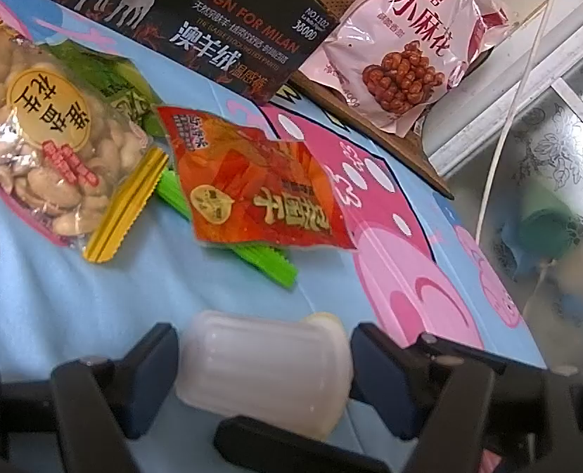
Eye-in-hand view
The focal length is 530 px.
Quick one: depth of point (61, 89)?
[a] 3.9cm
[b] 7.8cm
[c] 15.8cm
c
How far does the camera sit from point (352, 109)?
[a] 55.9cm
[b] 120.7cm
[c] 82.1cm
a
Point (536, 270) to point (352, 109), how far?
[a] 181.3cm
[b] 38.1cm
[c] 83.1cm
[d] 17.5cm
b
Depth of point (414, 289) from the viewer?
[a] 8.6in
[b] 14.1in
b
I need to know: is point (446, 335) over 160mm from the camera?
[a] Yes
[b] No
a
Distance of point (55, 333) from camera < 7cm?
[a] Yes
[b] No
b
